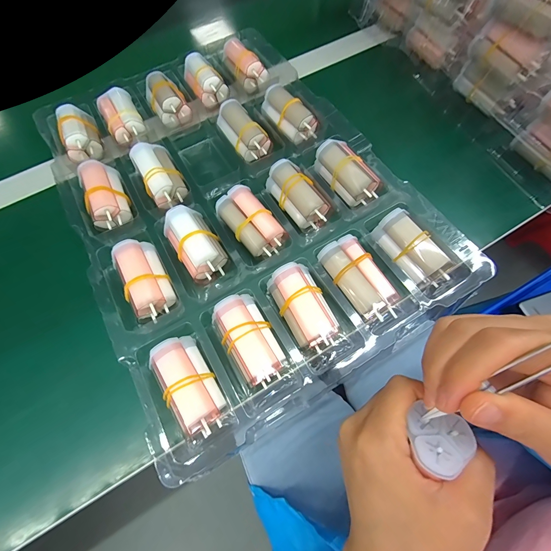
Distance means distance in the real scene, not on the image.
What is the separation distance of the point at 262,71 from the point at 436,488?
40.0cm

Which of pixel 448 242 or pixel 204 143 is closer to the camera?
pixel 448 242

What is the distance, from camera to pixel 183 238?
9.06 inches

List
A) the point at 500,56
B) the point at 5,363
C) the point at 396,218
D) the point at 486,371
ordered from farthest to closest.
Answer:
the point at 5,363 → the point at 500,56 → the point at 396,218 → the point at 486,371

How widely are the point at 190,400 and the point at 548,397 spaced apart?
196mm

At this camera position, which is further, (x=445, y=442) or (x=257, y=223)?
(x=257, y=223)

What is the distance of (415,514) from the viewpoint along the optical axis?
0.447 feet

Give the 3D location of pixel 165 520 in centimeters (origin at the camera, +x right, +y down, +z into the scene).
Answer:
(-25.8, 57.3, 64.8)

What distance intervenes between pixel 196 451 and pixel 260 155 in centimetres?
27.1

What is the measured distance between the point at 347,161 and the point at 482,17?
0.19 meters

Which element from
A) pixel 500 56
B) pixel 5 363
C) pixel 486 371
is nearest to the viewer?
pixel 486 371

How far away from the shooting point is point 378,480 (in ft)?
0.47

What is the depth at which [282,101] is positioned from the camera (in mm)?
295

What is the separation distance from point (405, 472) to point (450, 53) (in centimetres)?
41.4

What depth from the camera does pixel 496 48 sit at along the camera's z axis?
0.862 feet

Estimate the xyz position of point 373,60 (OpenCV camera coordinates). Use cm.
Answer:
(13.1, -28.8, 37.1)

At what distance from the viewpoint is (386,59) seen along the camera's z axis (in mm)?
356

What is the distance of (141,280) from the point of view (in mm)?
215

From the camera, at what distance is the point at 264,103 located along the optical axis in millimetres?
305

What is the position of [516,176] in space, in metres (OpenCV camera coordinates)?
(0.241, -0.099, 0.277)

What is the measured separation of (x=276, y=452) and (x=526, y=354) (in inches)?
11.44

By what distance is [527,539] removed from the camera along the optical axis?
161mm

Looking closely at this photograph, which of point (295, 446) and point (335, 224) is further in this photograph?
point (295, 446)
